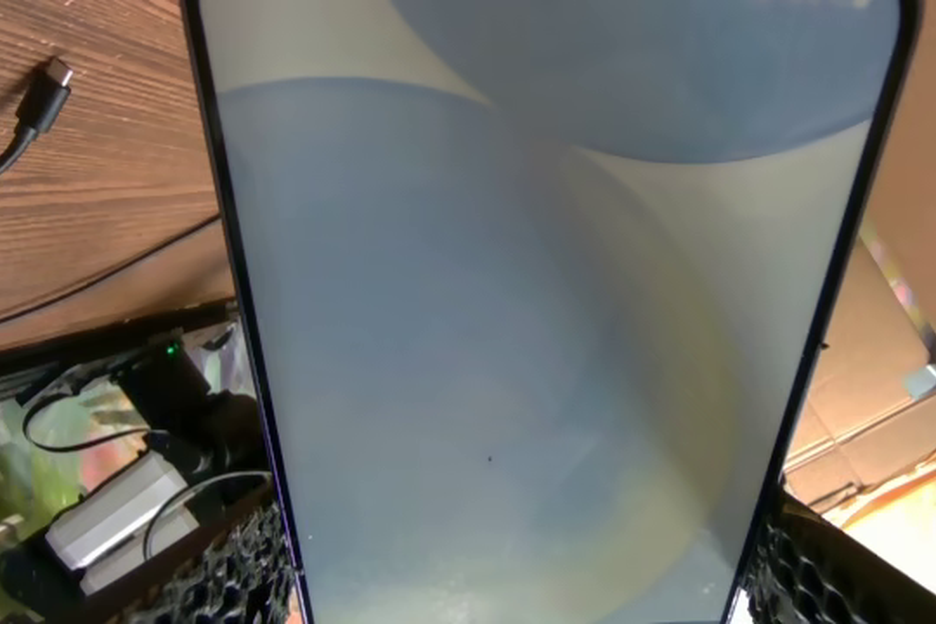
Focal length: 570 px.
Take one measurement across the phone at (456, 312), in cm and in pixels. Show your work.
Real span ≈ 7.4 cm
Edges: (243, 312), (829, 312)
Span in the image = 829 − 243 = 586 px
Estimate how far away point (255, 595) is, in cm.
8.1
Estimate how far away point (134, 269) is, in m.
0.414
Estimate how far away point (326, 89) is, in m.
0.060
